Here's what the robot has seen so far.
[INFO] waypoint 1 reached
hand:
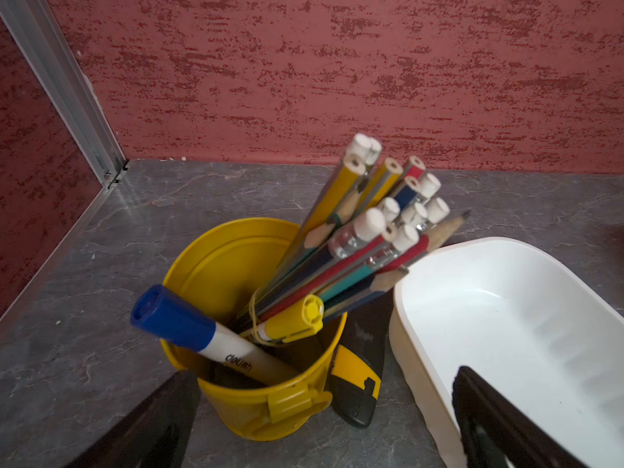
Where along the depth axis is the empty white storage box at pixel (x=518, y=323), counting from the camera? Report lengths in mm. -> I'd estimate 249 mm.
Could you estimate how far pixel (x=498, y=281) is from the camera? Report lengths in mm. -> About 260 mm from the camera.
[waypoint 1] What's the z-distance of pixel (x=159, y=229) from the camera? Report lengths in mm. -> The depth is 312 mm.
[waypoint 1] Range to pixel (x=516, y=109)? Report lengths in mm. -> Close to 393 mm.
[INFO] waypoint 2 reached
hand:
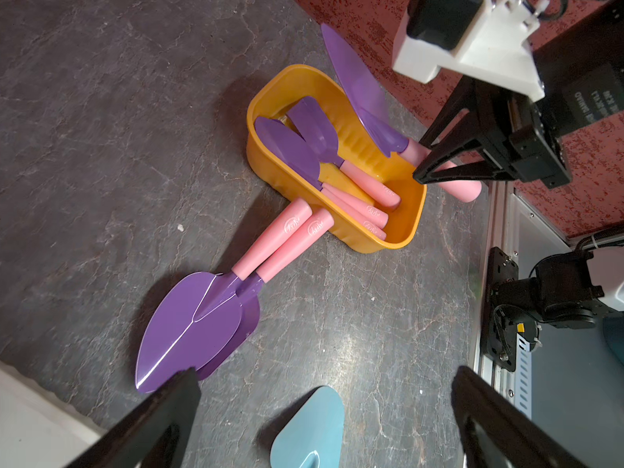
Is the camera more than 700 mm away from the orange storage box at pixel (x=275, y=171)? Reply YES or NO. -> NO.
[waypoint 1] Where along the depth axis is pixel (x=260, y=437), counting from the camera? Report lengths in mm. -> Roughly 180 mm from the viewpoint.
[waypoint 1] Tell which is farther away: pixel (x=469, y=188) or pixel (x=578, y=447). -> Pixel (x=469, y=188) is further.
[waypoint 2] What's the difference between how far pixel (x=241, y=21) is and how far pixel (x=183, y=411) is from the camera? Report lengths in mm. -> About 326 mm.
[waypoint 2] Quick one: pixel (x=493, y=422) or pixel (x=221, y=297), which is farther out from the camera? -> Pixel (x=221, y=297), it's more distant.
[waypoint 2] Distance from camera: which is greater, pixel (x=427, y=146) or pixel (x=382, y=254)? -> It would be pixel (x=382, y=254).
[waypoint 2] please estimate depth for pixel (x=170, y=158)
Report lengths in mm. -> Estimated at 302 mm.
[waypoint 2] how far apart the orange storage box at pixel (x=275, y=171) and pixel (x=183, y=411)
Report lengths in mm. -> 238 mm
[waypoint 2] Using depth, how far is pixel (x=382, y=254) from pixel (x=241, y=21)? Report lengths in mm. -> It comes to 404 mm.
